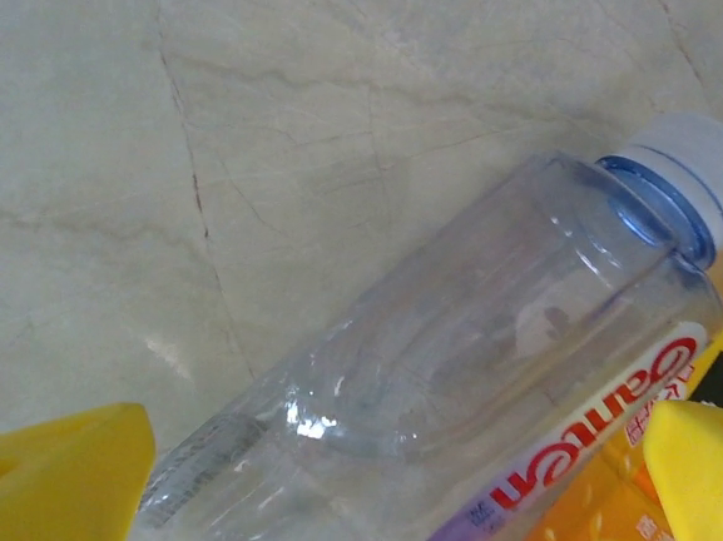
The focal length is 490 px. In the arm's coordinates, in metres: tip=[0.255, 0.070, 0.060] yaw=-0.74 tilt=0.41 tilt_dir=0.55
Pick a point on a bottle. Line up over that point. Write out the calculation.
Bottle: pixel (439, 416)
Where the gripper would land: (376, 354)
Error right in the picture ≈ 0.017 m
Error up in the picture ≈ -0.017 m
Picture right, in the arm's axes = (cos(yaw), sin(yaw)) = (cos(-0.74), sin(-0.74)) = (0.738, -0.674)
Picture up, in the arm's axes = (-sin(yaw), cos(yaw)) = (0.674, 0.738)
Move = error right × picture right + error up × picture up = 0.017 × (0.738, -0.674) + (-0.017) × (0.674, 0.738) = (0.001, -0.024) m
Target = tip + move = (0.255, 0.070) + (0.001, -0.024) = (0.256, 0.046) m
Distance to move = √(0.001² + (-0.024)²) = 0.024 m
Lined up to begin with (within 0.02 m)? 0.024 ≥ 0.02, so no
